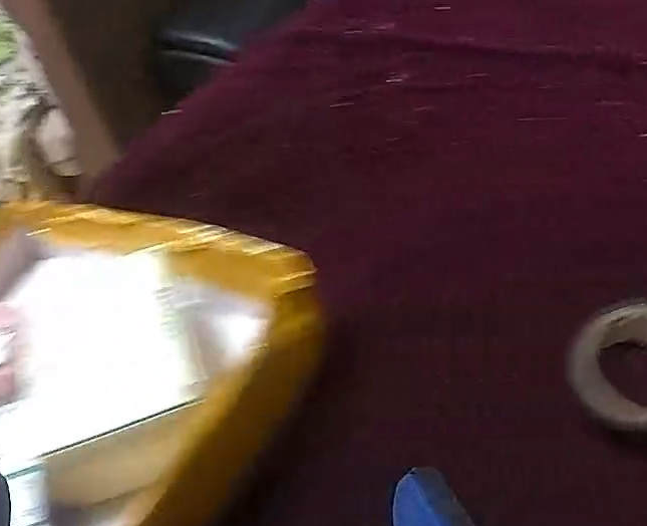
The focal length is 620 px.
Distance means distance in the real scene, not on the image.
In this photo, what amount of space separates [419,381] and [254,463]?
7.4 centimetres

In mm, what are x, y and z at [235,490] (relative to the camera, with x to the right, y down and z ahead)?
(-31, 83, 213)

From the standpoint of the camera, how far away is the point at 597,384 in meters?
0.214

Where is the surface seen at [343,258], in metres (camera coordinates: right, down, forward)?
(0.010, -0.002, 0.310)

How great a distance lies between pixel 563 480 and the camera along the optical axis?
0.198 m

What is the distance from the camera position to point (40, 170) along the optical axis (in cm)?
163.1

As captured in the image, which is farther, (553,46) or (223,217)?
(553,46)

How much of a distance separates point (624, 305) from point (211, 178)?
26.6cm

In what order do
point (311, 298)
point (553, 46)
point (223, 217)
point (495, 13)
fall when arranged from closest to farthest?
point (311, 298), point (223, 217), point (553, 46), point (495, 13)

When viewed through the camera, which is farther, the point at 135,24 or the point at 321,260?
the point at 135,24

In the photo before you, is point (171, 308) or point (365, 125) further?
point (365, 125)

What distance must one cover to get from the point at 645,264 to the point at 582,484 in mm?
112

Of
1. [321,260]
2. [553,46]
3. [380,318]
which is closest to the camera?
[380,318]

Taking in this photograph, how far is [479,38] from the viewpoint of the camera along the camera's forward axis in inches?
17.67

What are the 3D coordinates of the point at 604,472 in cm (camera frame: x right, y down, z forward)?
(10.4, 7.1, 19.6)

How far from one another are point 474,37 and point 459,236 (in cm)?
22.7

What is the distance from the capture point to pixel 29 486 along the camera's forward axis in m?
0.212

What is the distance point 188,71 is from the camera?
1.383 metres

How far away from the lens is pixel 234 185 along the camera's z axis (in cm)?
38.6

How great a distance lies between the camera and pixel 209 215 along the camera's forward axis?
0.369 metres

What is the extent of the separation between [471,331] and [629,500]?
10.0cm

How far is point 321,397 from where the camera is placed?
0.826 feet

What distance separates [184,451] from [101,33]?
51.75 inches
